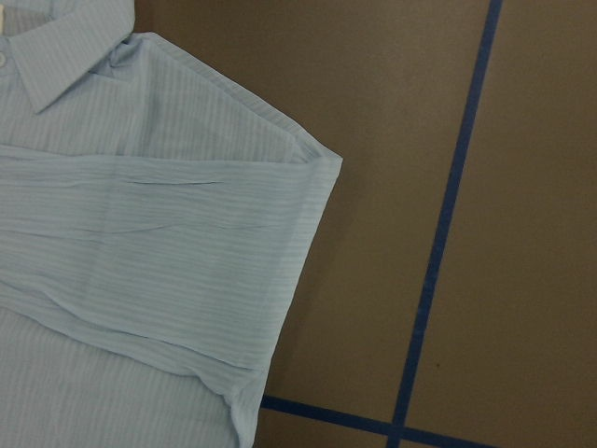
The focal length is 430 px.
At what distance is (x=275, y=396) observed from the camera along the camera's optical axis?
0.333 meters

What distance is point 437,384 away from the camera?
0.337 metres

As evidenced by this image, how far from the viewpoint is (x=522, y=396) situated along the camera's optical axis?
339mm

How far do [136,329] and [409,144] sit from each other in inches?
10.17

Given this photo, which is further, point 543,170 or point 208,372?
point 543,170

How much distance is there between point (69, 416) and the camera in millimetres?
325

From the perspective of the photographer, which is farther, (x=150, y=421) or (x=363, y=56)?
(x=363, y=56)

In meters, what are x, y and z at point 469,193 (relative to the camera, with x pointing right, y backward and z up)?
(0.137, -0.348, 0.023)

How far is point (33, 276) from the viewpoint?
0.329 m

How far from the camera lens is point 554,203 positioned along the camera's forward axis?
35.0 cm

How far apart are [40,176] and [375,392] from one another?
0.310m

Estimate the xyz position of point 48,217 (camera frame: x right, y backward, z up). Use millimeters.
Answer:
(-195, -333, 4)

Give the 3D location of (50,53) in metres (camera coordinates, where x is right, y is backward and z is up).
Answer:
(-0.197, -0.340, 0.134)

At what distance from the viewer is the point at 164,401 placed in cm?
32.6

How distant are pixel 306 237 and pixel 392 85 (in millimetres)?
144

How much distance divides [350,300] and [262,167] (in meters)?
0.125

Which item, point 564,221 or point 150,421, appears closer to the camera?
point 150,421

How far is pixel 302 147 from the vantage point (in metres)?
0.343

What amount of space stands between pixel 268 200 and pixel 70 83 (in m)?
0.180

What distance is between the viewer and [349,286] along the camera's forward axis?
1.115 ft

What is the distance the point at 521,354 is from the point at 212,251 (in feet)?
0.844
